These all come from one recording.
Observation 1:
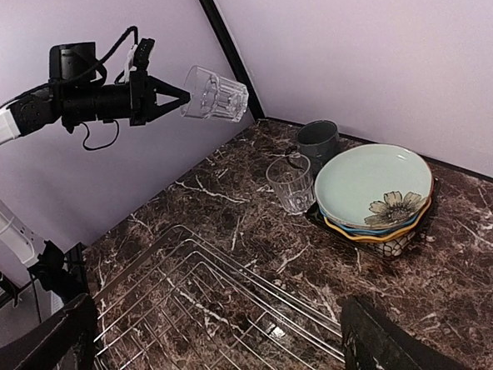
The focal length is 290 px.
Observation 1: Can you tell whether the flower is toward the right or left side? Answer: right
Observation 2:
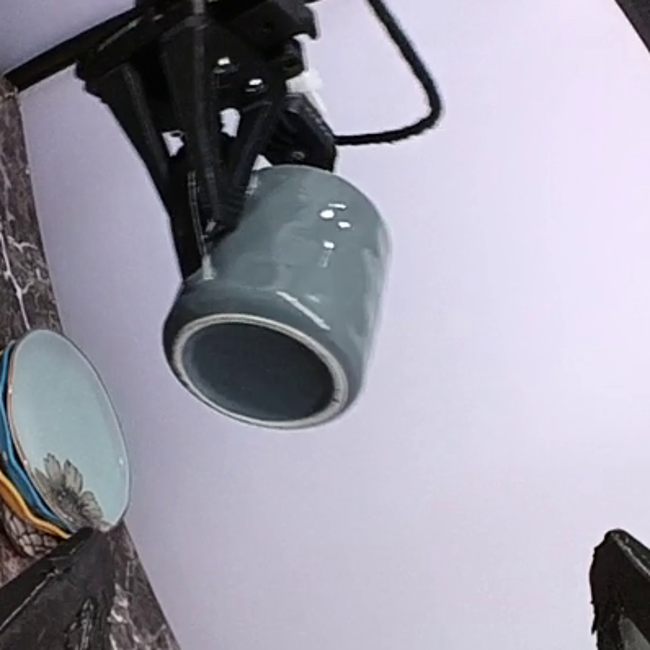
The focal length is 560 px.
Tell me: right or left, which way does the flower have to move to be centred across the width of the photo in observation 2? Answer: right
